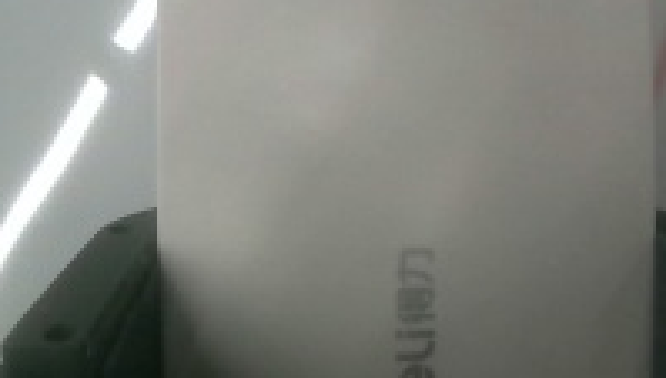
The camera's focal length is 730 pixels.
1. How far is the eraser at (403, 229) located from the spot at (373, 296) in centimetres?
0.9 cm.
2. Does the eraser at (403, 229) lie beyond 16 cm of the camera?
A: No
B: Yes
A
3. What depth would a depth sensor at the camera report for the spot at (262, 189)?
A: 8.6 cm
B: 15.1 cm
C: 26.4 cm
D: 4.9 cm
A
